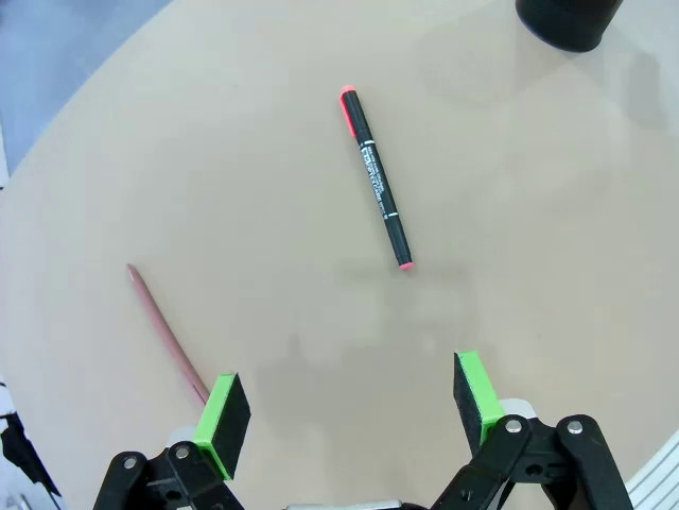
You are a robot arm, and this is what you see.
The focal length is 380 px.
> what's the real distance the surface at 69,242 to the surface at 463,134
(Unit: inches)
13.9in
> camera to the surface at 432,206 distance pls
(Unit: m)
0.249m
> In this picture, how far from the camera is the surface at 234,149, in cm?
27.7cm
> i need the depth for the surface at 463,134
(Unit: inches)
9.8in
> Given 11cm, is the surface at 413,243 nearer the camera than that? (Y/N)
N
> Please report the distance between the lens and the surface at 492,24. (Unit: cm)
25.5cm
